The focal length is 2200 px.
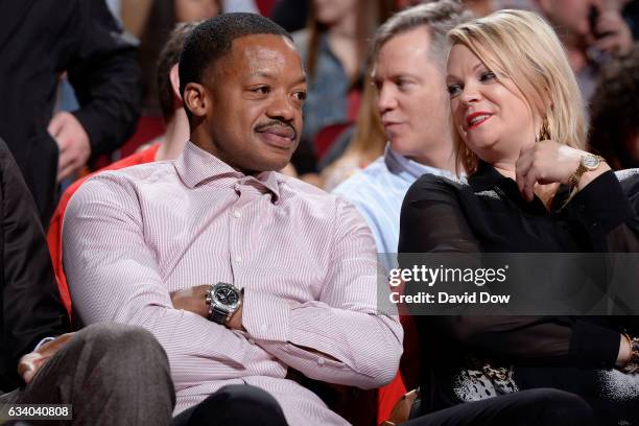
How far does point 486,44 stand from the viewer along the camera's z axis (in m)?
5.11

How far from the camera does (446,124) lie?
22.8ft

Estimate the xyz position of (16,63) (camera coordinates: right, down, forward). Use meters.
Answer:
(-0.86, -0.43, 6.24)

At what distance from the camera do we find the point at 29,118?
6.30m

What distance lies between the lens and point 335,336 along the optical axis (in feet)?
14.6

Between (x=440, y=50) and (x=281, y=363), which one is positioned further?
(x=440, y=50)

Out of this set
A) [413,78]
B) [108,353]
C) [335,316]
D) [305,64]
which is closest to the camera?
[108,353]

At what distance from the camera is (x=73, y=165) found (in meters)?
6.73

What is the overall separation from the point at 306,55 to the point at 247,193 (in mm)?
4772

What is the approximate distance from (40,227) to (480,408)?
1.10 m

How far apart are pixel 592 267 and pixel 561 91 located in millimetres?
517

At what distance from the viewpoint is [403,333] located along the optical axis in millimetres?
4879

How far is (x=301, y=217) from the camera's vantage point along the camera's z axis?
500cm

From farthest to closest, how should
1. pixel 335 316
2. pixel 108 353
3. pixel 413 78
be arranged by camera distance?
1. pixel 413 78
2. pixel 335 316
3. pixel 108 353

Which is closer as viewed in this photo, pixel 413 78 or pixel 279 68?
pixel 279 68

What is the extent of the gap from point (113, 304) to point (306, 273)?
0.57 meters

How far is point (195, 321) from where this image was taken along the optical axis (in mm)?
4348

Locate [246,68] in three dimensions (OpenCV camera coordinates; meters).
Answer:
(-0.17, -0.33, 5.03)

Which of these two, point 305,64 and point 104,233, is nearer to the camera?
point 104,233

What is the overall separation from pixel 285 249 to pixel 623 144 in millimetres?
3015

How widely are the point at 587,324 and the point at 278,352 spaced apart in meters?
0.67

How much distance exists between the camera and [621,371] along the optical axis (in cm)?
462

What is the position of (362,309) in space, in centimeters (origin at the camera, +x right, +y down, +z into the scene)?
(9, 21, 466)
